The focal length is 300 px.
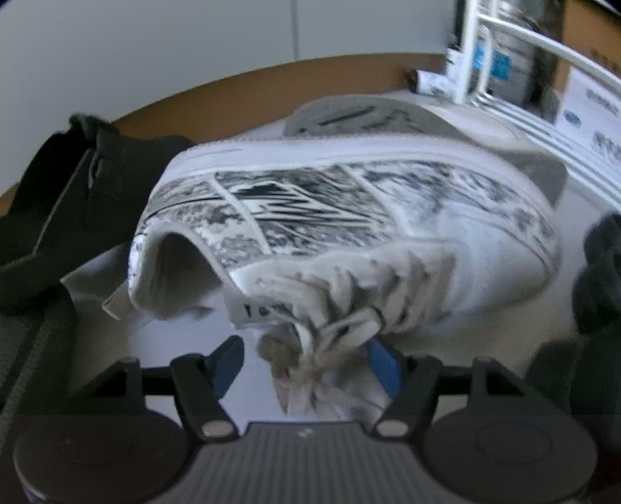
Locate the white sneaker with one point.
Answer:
(388,116)

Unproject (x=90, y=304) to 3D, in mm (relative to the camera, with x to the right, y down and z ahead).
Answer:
(-223, 49, 239)

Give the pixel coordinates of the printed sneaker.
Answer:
[348, 212]

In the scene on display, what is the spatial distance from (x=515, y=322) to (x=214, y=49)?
0.437m

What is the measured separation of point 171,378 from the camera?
0.080m

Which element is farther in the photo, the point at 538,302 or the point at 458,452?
the point at 538,302

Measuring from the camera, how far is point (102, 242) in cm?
18.5

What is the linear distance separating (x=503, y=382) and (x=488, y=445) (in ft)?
0.118

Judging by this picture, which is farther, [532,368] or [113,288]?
[113,288]

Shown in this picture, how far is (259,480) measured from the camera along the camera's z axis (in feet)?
0.140

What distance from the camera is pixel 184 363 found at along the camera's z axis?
0.090m

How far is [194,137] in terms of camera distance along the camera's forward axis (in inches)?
13.91

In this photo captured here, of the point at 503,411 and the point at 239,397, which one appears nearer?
the point at 503,411

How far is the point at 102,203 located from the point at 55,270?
0.061 metres

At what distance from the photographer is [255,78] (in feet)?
1.166

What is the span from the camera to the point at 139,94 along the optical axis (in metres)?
0.269

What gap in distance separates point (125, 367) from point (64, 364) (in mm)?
142

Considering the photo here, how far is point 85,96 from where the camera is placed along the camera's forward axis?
225mm

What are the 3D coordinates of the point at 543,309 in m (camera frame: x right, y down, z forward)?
(0.223, 0.050, 0.217)
